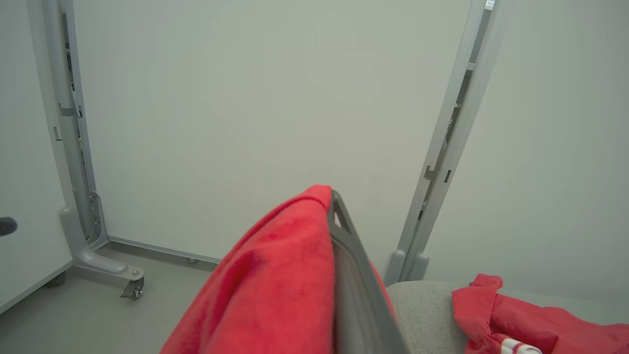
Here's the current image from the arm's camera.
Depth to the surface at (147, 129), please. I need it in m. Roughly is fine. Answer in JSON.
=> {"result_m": 0.67}
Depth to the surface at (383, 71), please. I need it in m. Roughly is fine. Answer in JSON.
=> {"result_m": 0.57}
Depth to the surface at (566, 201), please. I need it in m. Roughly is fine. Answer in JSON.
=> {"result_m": 0.62}
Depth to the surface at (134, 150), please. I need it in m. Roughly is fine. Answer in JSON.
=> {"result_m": 0.70}
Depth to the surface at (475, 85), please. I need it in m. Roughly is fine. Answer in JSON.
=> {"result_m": 0.57}
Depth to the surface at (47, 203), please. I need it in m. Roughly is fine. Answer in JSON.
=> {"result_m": 0.58}
